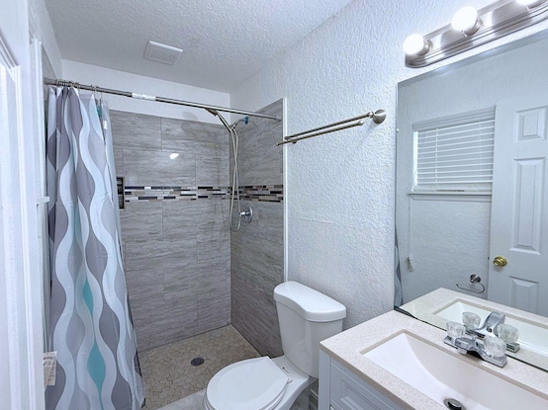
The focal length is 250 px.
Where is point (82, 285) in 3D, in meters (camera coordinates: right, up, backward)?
(-0.95, -0.40, -1.19)

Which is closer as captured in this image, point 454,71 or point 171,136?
point 454,71

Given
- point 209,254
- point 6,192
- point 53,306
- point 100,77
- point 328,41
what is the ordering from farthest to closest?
point 209,254
point 100,77
point 328,41
point 53,306
point 6,192

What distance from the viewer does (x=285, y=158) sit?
1774 mm

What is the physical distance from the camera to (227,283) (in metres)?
2.56

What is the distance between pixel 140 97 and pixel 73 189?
602 millimetres

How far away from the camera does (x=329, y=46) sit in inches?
56.6

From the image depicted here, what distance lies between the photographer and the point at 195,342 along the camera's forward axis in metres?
2.30

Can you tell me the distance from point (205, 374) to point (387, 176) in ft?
6.18

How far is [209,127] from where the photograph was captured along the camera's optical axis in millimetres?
2355

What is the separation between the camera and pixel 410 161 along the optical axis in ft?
3.78

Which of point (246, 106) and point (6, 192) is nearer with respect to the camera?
point (6, 192)

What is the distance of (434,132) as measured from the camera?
110cm

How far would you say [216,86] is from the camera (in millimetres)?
2301

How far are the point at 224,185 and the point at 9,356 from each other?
217 centimetres

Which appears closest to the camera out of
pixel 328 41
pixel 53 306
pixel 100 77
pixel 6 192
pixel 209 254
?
pixel 6 192

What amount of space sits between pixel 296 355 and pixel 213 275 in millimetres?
1281

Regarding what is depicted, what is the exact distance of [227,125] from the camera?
2.03 metres

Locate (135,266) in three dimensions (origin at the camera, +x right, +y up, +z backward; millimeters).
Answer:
(-1181, -518, -2062)

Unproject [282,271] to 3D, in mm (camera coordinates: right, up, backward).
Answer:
(52, -475, -1828)

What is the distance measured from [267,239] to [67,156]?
4.47 feet

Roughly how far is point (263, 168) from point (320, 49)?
882mm
